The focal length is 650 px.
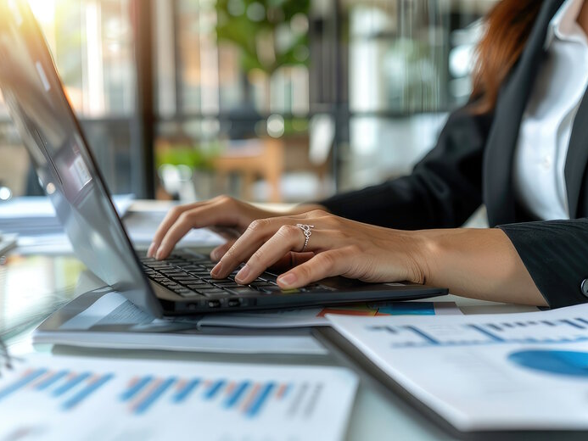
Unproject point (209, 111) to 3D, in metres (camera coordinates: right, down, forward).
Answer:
(-0.59, -0.76, 4.56)

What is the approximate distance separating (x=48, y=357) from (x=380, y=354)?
0.75ft

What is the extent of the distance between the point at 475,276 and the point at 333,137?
158 inches

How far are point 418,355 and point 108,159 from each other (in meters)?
4.50

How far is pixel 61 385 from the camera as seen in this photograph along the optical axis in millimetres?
389

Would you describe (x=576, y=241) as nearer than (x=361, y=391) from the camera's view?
No

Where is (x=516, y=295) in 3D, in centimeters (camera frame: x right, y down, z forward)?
(21, 7, 62)

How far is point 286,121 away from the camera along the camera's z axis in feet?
17.6

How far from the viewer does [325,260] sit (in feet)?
1.91

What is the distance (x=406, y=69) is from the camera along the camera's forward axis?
5032mm

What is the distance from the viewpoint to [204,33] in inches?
219

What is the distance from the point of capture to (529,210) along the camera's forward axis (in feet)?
4.01

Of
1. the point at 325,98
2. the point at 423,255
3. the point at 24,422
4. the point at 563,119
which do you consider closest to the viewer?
the point at 24,422

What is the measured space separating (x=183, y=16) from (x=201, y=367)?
545cm

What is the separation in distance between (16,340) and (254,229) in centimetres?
24

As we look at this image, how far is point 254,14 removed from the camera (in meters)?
4.84

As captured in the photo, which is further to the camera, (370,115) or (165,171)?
(165,171)

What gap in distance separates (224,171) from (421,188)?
4527mm

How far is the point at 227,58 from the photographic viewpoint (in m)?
5.68

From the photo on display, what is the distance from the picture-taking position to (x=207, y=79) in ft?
18.8

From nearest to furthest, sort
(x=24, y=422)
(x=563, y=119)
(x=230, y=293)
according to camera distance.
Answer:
(x=24, y=422) < (x=230, y=293) < (x=563, y=119)

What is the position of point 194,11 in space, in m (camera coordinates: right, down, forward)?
(-0.83, -1.75, 5.46)
